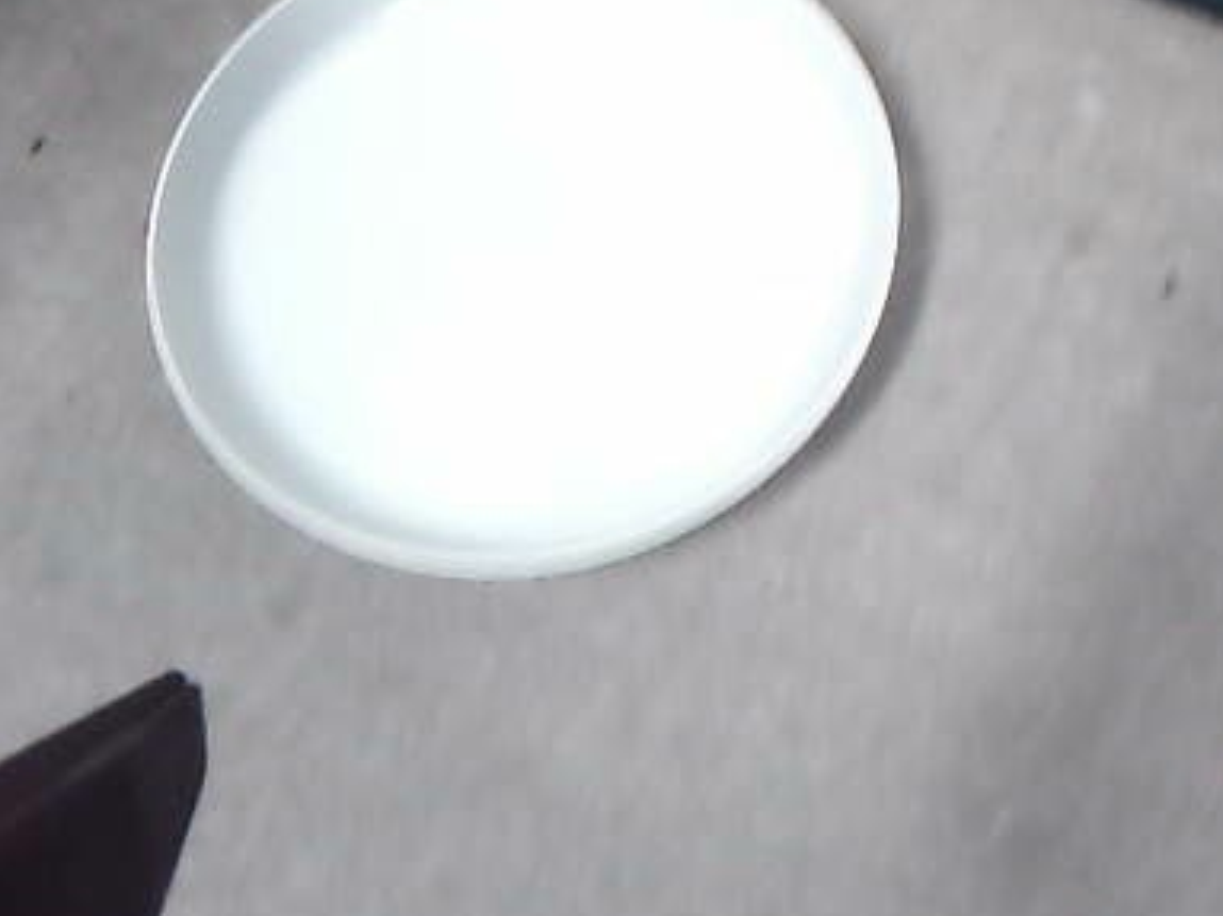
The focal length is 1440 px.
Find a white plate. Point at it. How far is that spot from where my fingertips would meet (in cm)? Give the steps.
Where the fingertips would meet: pixel (742, 717), depth ≈ 12.3 cm
White plate: pixel (522, 234), depth ≈ 36.7 cm
Ahead = object depth − fingertip depth = 36.7 − 12.3 = 24.4 cm
Right of the fingertips ≈ -5.4 cm
Down from the fingertips ≈ -6.5 cm
Total distance = √(ahead² + right² + down²) = √(24.4² + (-5.4)² + (-6.5)²) = 25.8 cm
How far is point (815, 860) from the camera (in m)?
0.310
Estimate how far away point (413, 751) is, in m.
0.324
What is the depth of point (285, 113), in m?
0.380
